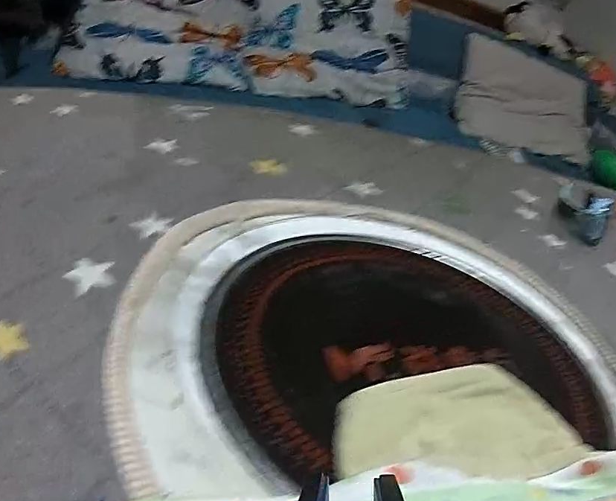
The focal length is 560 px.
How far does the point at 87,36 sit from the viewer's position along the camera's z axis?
153.7 centimetres

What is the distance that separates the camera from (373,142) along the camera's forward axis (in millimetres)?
541

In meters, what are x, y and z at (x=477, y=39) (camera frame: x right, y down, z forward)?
(0.641, -0.857, 2.012)

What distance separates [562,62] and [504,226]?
7.036 feet

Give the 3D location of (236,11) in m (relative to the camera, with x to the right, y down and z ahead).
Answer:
(-0.241, -0.798, 1.704)

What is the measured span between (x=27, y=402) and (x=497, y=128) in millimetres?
2047

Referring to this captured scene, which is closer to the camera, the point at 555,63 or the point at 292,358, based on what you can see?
the point at 292,358

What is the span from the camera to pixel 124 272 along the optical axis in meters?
0.277

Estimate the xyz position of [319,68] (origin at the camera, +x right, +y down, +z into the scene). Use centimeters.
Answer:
(3.0, -61.5, 179.6)

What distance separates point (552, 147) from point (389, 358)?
2.004 m

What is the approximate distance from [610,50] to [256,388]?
9.410 ft

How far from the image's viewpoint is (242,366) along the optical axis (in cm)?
24.8

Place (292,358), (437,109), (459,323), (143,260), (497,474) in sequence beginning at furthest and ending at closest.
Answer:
(437,109), (459,323), (143,260), (292,358), (497,474)

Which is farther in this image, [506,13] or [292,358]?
[506,13]

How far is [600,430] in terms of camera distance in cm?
26.7

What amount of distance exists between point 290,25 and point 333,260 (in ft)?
5.321

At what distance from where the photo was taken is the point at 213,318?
27.0 cm

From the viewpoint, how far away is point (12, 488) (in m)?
0.160

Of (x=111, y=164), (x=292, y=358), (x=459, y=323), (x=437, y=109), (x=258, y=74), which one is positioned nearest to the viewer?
(x=292, y=358)

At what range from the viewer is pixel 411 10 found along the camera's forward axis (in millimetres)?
1859

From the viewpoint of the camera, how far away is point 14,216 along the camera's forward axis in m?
0.297

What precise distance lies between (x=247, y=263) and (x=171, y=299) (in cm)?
5.9

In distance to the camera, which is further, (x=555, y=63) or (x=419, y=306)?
(x=555, y=63)
